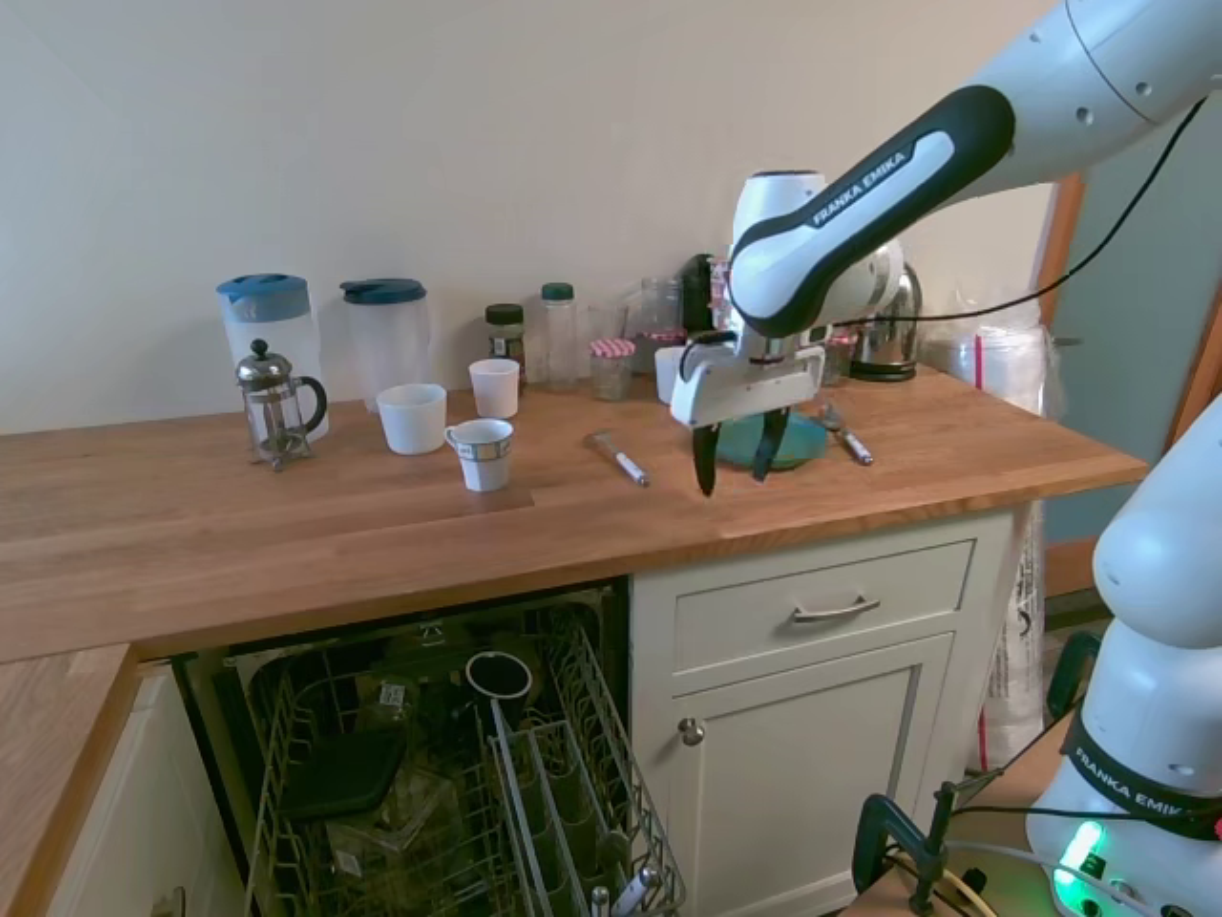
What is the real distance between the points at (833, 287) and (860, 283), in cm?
5.1
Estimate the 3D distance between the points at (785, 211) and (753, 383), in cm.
18.3
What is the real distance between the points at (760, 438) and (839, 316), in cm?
25.1
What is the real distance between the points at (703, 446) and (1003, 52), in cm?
44.4
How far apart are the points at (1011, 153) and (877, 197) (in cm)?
8.9
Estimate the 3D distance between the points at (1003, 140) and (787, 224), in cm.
16.3
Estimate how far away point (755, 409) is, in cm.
84.2
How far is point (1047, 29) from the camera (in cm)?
50.6
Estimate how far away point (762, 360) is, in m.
0.802
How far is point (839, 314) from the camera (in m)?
0.673
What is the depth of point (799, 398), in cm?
87.6
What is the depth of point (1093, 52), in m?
0.498
